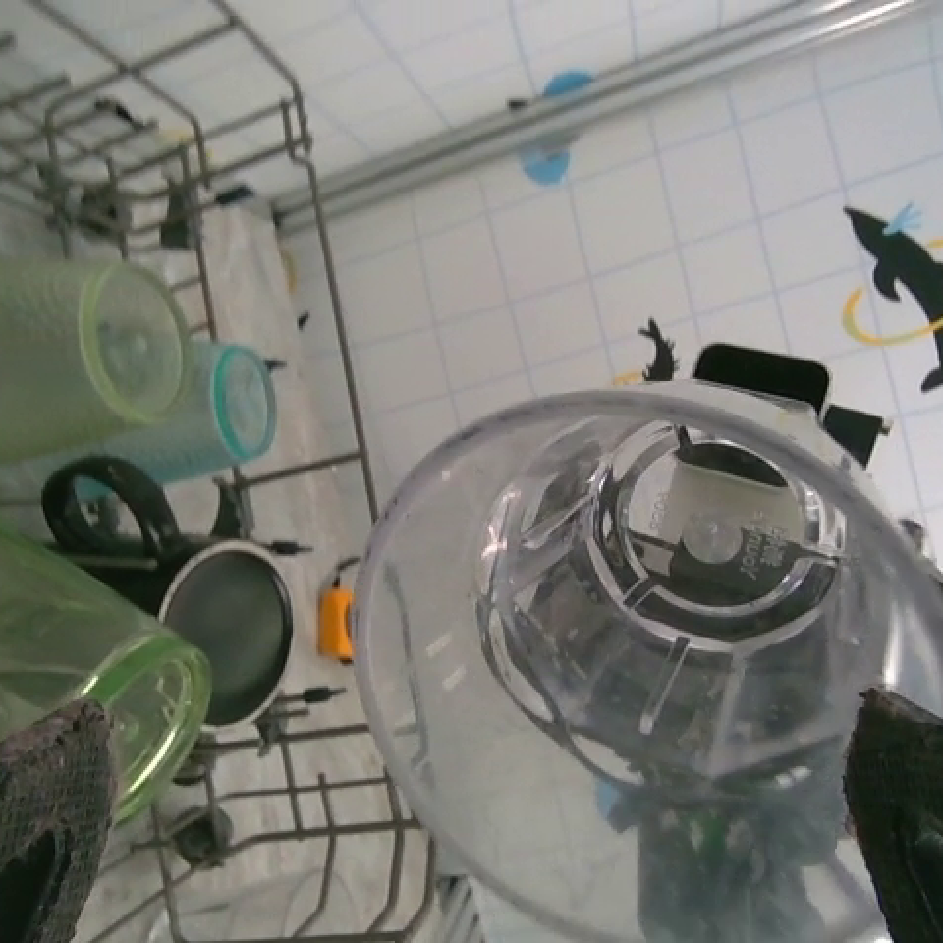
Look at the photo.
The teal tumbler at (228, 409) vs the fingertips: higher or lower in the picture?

Higher

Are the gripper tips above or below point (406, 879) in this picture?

Above

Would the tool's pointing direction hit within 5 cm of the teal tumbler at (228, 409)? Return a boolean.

False

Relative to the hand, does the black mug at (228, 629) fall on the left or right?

Left

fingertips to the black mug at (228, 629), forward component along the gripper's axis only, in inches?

7.3 in

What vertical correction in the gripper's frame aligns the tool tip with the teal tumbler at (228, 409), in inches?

Down 2.2 in

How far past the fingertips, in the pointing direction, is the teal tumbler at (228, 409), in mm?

243 mm

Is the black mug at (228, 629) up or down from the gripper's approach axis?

Down

